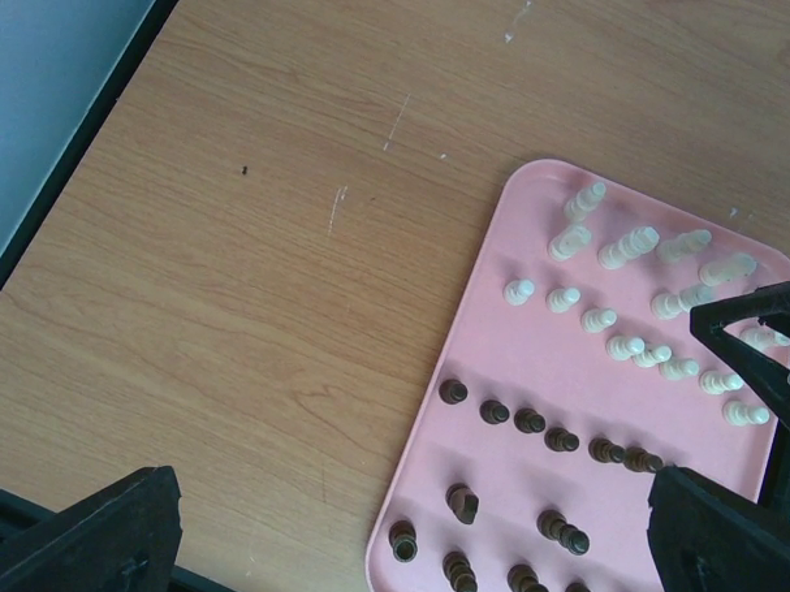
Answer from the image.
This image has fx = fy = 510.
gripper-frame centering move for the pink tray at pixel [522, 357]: Right 2.8 inches / down 3.7 inches.
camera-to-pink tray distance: 13.1 inches.
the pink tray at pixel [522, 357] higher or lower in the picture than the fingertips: Higher.
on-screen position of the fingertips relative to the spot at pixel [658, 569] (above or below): Above.
